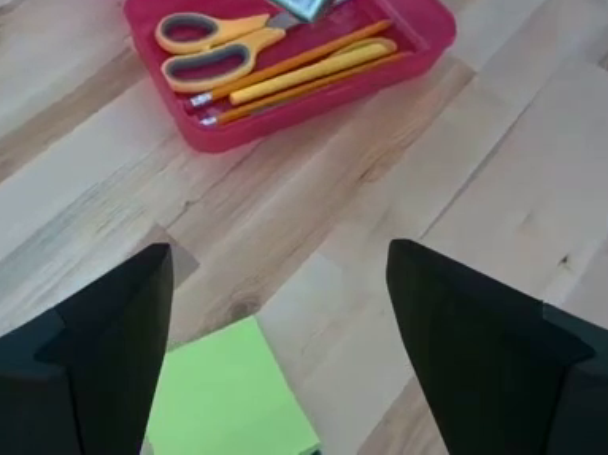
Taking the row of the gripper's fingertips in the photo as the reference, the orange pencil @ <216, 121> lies above it.
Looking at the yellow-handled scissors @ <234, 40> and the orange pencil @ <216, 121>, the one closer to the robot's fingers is the orange pencil.
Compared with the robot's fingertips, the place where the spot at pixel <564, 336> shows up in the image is lower.
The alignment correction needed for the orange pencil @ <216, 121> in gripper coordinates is 0.8 inches to the left and 1.3 inches down.
